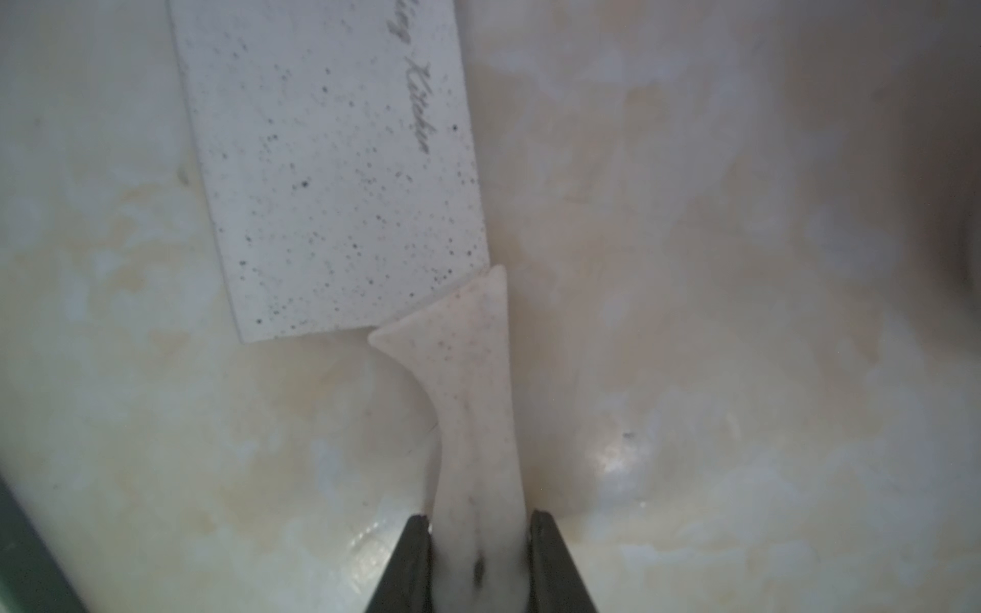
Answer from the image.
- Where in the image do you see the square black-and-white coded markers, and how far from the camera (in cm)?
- not in view
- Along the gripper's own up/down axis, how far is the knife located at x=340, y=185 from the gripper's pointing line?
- 7.7cm up
